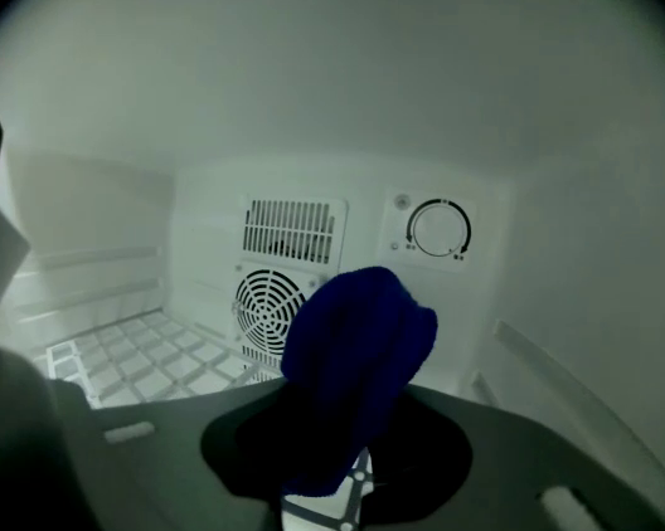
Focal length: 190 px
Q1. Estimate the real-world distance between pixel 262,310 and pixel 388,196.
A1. 139 millimeters

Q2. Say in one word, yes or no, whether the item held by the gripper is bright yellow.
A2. No

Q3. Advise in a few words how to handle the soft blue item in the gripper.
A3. grip it securely, keep it off the vents

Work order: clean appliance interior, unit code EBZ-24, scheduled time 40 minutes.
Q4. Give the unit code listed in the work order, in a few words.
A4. EBZ-24

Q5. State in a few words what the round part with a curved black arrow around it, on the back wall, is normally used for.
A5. adjusting a setting, such as temperature

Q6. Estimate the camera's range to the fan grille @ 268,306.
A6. 160 millimeters

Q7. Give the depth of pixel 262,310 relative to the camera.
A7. 163 millimeters

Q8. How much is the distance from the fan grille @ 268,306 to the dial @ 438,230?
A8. 148 millimeters

